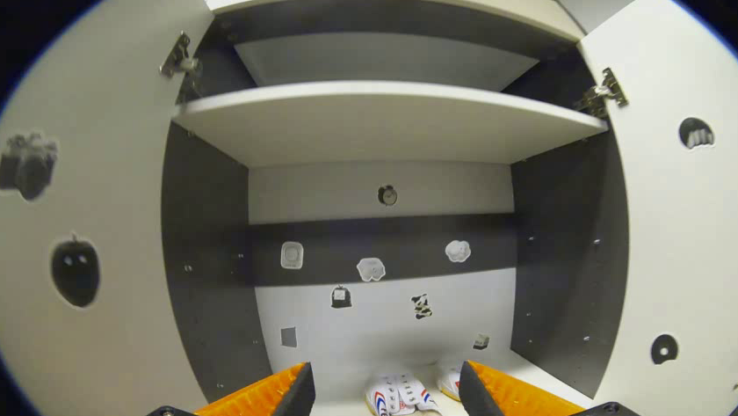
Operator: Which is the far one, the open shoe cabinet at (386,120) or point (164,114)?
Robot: The open shoe cabinet at (386,120)
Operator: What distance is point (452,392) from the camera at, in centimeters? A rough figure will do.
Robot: 34 centimeters
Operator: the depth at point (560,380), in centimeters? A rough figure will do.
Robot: 30 centimeters
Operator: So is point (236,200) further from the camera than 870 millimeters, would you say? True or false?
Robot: False
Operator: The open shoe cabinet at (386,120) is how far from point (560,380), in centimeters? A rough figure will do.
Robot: 52 centimeters
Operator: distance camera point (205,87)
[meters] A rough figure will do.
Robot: 0.25 meters
